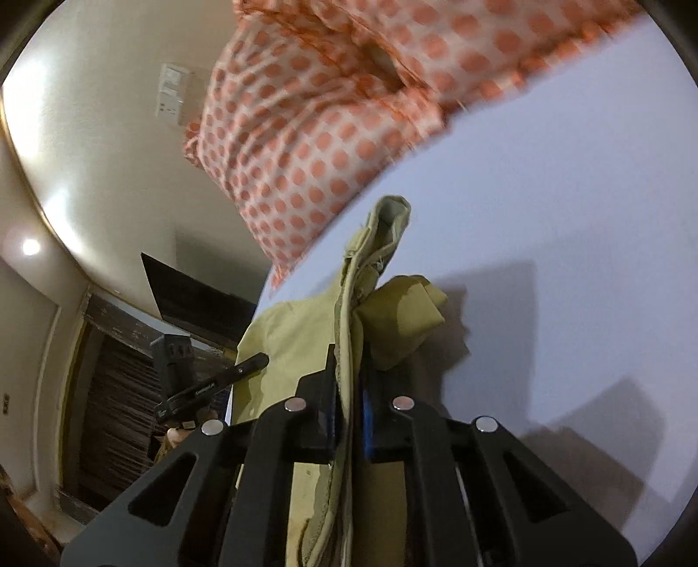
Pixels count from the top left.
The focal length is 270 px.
The surface at <315, 407> is how far from the camera?
Looks like 0.081 m.
How far from the surface at <549, 250> is the surface at <183, 419>?
Best guess: 0.397 m.
the surface at <242, 286> further than 0.54 m from cam
yep
Say which is nearer to the lens: the surface at <295, 87> or the surface at <549, 250>.
The surface at <549, 250>, by the look of it.
Who's farther from the camera here, the surface at <425, 139> or the surface at <379, 192>?
It would be the surface at <379, 192>.
depth of the surface at <183, 419>
The depth is 0.263 m.
